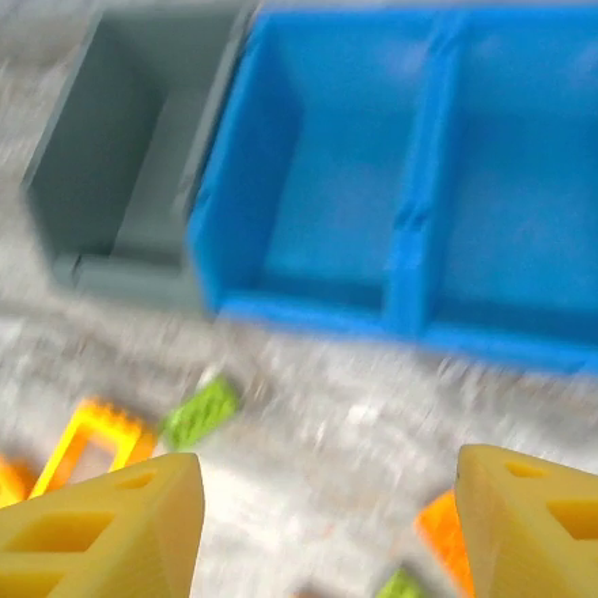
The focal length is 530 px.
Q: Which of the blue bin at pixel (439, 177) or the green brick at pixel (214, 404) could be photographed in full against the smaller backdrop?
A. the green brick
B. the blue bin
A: A
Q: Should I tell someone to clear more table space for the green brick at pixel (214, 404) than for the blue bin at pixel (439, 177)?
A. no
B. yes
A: A
